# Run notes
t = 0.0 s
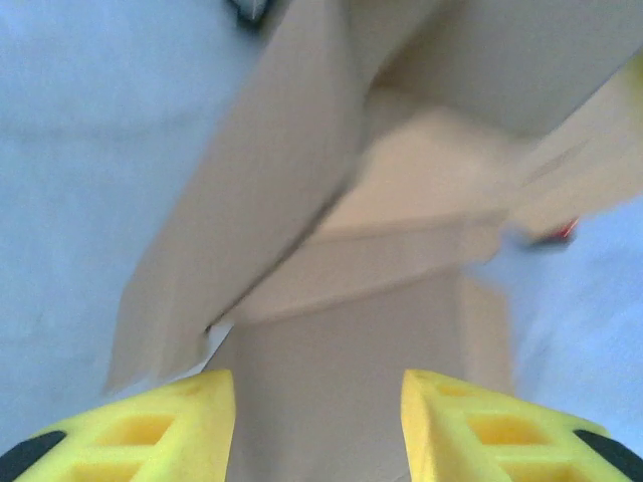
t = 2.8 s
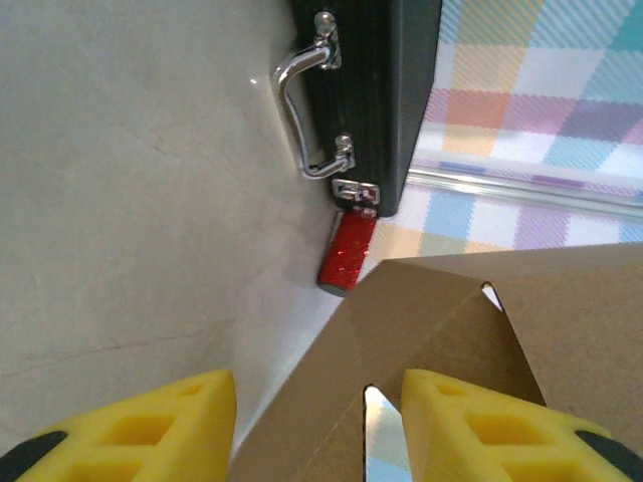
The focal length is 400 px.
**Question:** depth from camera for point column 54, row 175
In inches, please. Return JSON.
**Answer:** {"answer_in": 4.6}

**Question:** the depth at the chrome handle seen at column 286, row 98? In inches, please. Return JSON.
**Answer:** {"answer_in": 9.3}

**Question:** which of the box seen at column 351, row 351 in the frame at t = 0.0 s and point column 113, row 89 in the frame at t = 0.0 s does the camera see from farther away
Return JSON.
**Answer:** {"answer": "box seen at column 351, row 351 in the frame at t = 0.0 s"}

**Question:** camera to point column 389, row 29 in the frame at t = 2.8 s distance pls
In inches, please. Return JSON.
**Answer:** {"answer_in": 8.5}

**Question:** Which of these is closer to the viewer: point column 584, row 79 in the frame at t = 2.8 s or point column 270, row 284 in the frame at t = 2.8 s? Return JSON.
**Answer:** {"answer": "point column 270, row 284 in the frame at t = 2.8 s"}

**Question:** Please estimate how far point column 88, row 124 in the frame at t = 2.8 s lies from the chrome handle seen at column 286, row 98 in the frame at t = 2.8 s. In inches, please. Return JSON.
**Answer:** {"answer_in": 5.3}

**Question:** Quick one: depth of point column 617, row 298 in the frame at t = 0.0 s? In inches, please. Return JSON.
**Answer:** {"answer_in": 17.7}

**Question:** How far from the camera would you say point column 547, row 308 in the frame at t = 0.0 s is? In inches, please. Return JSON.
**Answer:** {"answer_in": 15.1}

